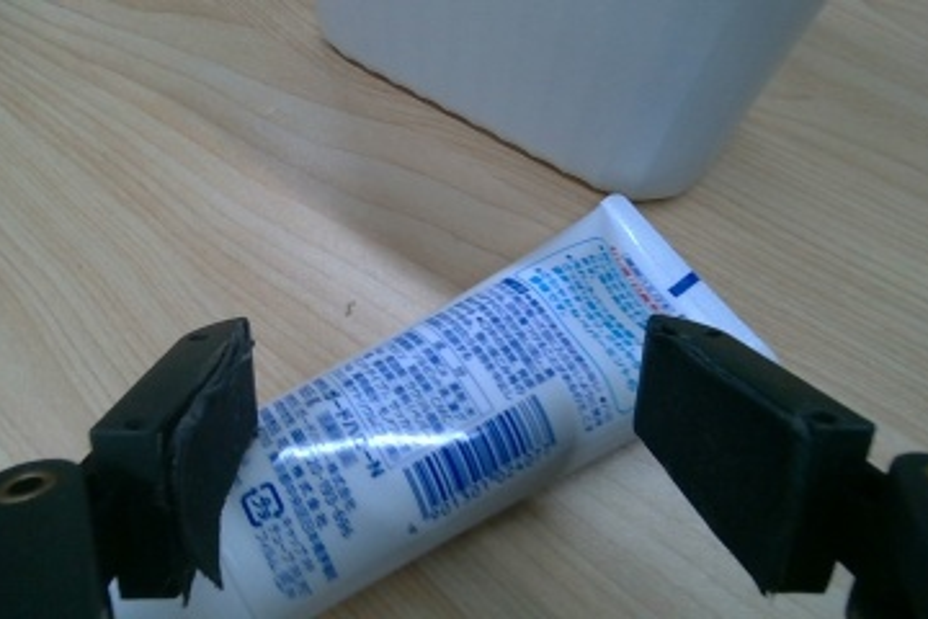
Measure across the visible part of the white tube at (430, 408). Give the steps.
Physical span ≈ 4.4 cm
Opposite edges: (389, 340), (493, 512)
Span in the image = √((493 - 389)² + (512 - 340)²) = 201 px
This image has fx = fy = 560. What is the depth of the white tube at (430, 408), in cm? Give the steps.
Depth = focal length × physical span / span in the image = 560 × 4.4 / 201 = 12.3 cm
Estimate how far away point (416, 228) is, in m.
0.17
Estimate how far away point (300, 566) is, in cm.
10.8
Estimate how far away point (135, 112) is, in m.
0.19
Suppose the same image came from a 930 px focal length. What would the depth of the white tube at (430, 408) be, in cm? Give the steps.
Depth = focal length × physical span / span in the image = 930 × 4.4 / 201 = 20.4 cm
